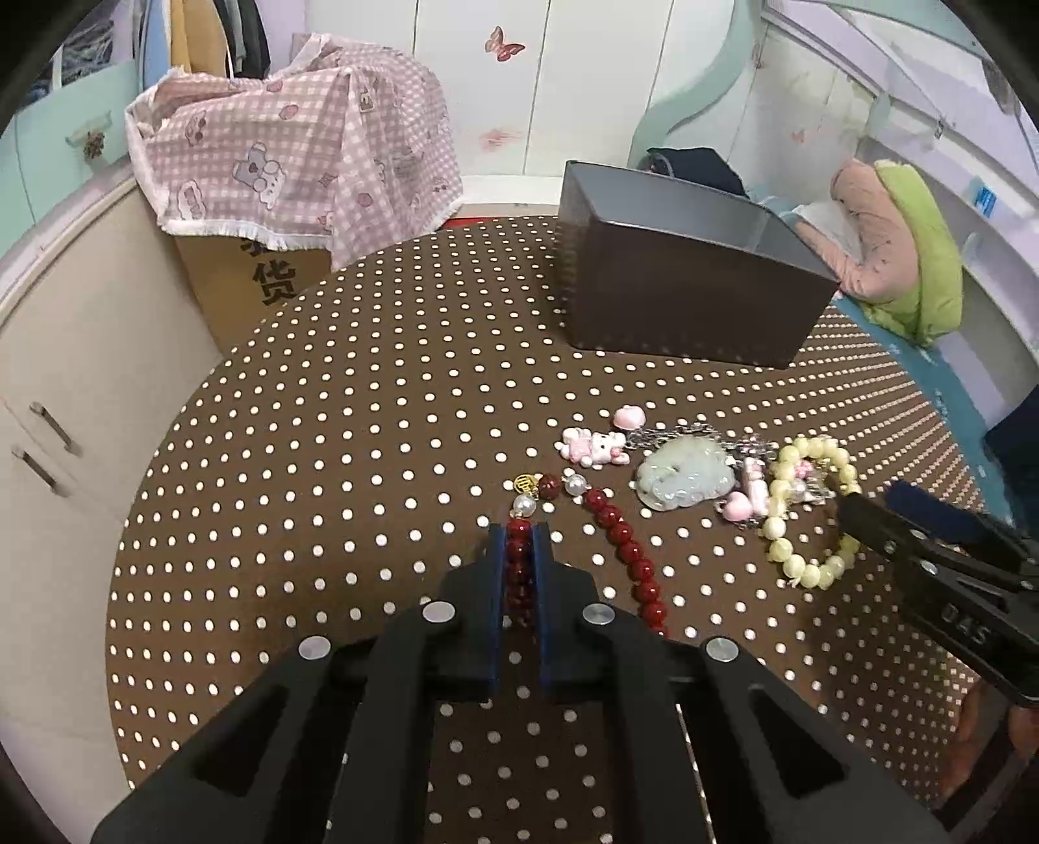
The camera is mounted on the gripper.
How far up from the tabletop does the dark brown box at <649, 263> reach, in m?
0.07
